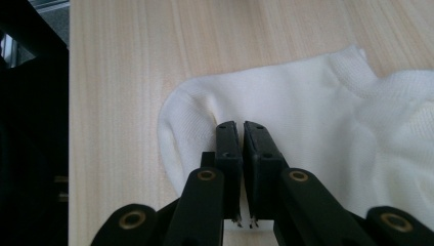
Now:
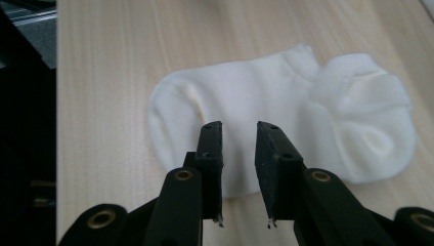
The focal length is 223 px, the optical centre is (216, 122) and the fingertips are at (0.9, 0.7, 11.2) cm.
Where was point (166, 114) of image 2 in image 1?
[178, 128]
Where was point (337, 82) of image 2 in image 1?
[398, 104]
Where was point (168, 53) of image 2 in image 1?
[187, 54]
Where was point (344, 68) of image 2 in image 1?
[413, 87]
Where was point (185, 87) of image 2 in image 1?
[204, 99]
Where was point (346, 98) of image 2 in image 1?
[405, 128]
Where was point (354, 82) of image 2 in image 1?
[421, 109]
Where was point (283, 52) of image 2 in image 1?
[327, 55]
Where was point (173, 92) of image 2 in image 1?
[189, 104]
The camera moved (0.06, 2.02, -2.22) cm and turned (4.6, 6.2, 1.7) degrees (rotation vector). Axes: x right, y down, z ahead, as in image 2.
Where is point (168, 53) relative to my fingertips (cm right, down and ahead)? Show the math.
Match in image 1: (187, 54)
Lens distortion: small
Corrected for the turn = (187, 54) rotated by (-4.6, -6.2, -1.7) degrees = (161, 73)
Disparity in y = 73 - 53 = 20 px
Pixels from centre = 73 - 122 = -49 px
Depth = (focal length * move down - pixels from centre * move ahead) / disparity = (223 * 2.02 - (-49) * (-2.22)) / 20 = (450.46 - 108.78) / 20 = 341.68 / 20 = 17.1 cm
Right of the camera = (x - centre x) * depth / focal length = (168 - 216) * 17.1 / 223 = -3.7 cm
Down from the camera = (y - centre y) * depth / focal length = (53 - 122) * 17.1 / 223 = -5.3 cm
From the fingertips = (right, down, depth) - fingertips = (-3.7, -5.3, 17.1) - (0.9, 0.7, 11.2) = (-4.6, -6.0, 5.9) cm
Would the fingertips close on that exact spot? no
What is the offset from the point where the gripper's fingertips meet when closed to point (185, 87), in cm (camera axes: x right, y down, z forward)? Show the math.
Match in image 1: (204, 99)
Lens distortion: small
Corrected for the turn = (204, 99) rotated by (-4.6, -6.2, -1.7) degrees = (179, 118)
Disparity in y = 118 - 87 = 31 px
Pixels from centre = 118 - 122 = -4 px
Depth = (focal length * move down - pixels from centre * move ahead) / disparity = (223 * 2.02 - (-4) * (-2.22)) / 31 = (450.46 - 8.88) / 31 = 441.58 / 31 = 14.2 cm
Right of the camera = (x - centre x) * depth / focal length = (185 - 216) * 14.2 / 223 = -2.0 cm
Down from the camera = (y - centre y) * depth / focal length = (87 - 122) * 14.2 / 223 = -2.2 cm
From the fingertips = (right, down, depth) - fingertips = (-2.0, -2.2, 14.2) - (0.9, 0.7, 11.2) = (-2.9, -2.9, 3.0) cm
Would the fingertips close on that exact spot? no
